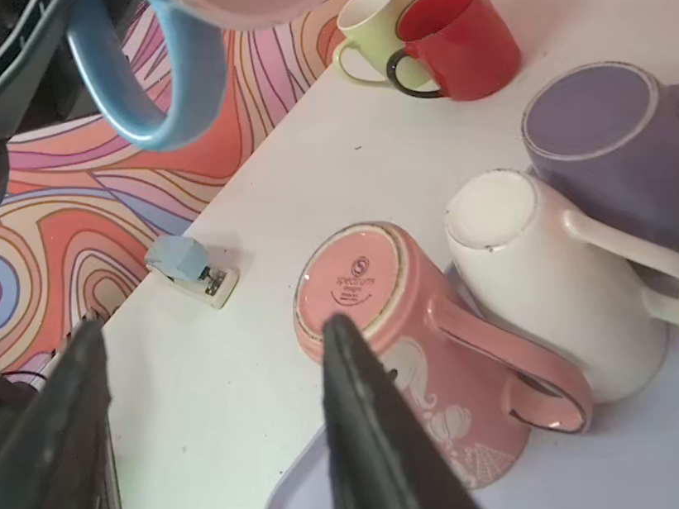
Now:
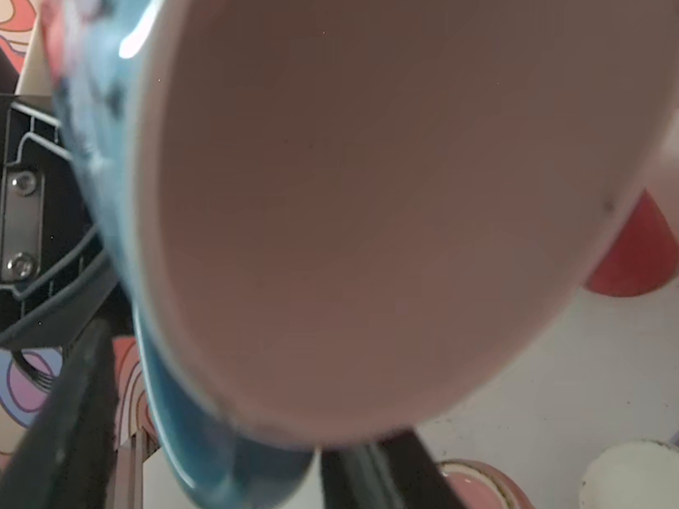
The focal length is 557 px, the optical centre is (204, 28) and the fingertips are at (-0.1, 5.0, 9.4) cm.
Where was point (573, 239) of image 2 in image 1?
out of view
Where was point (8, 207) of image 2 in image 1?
out of view
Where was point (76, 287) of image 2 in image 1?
[23, 55]
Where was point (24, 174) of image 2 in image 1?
out of view
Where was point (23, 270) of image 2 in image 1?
out of view
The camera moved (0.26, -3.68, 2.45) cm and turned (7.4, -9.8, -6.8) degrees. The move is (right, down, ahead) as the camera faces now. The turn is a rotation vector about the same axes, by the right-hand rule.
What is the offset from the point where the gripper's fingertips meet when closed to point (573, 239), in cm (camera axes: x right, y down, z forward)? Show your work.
Match in image 1: out of view, so can't triangulate
Depth ≈ 7.7 cm
Right of the camera ≈ 5.1 cm
Down from the camera ≈ 2.7 cm
Offset = (right, down, depth) − fingertips = (5.1, 2.7, 7.7) − (-0.1, 5.0, 9.4) = (5.2, -2.3, -1.7) cm
Between the fingers? no
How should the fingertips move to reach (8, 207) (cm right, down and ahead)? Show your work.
Match in image 1: out of view, so can't triangulate
Depth ≈ 16.3 cm
Right of the camera ≈ -5.7 cm
Down from the camera ≈ 4.9 cm
Offset = (right, down, depth) − fingertips = (-5.7, 4.9, 16.3) − (-0.1, 5.0, 9.4) = (-5.6, -0.1, 6.9) cm
Between the fingers? no
